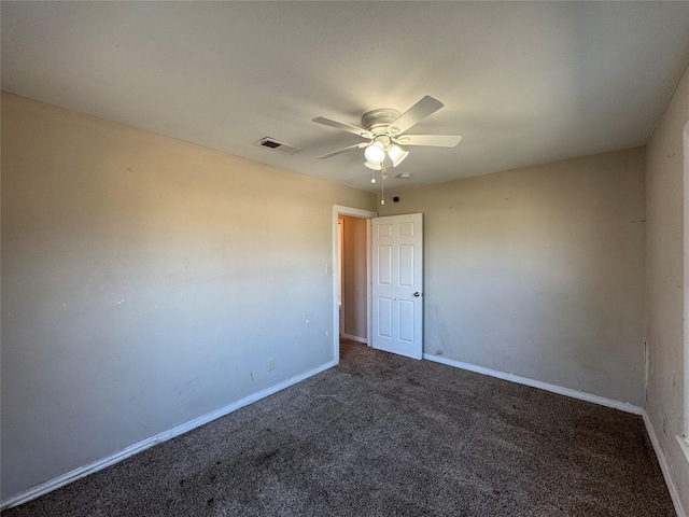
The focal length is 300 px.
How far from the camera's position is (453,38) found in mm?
1326

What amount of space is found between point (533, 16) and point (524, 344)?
10.3ft

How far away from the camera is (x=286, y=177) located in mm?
3334

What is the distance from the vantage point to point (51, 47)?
138 cm

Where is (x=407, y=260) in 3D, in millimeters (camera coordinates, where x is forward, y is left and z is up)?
(4188, -888, -23)

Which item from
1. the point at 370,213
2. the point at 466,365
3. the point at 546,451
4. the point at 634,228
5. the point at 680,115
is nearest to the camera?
the point at 680,115

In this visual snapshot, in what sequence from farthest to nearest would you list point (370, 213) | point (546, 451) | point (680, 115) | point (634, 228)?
point (370, 213)
point (634, 228)
point (546, 451)
point (680, 115)

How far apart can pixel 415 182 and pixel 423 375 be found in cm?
247

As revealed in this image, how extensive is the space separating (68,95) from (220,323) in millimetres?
1927

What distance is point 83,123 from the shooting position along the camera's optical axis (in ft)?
6.60

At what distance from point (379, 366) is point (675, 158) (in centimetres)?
326

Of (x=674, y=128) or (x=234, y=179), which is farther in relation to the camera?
(x=234, y=179)

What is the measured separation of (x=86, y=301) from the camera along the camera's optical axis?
203cm

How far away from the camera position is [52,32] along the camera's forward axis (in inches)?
50.9

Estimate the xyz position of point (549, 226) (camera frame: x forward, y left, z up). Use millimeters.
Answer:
(3154, -2178, 337)

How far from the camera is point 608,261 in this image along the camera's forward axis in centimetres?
281

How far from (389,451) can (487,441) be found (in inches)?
31.2

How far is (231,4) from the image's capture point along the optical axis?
116 centimetres

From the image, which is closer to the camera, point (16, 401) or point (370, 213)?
point (16, 401)

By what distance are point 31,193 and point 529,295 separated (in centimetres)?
431

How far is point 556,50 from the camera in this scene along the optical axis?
1.41m

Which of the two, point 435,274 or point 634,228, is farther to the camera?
point 435,274

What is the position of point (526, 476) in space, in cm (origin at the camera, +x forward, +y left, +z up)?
(195, -120, -143)
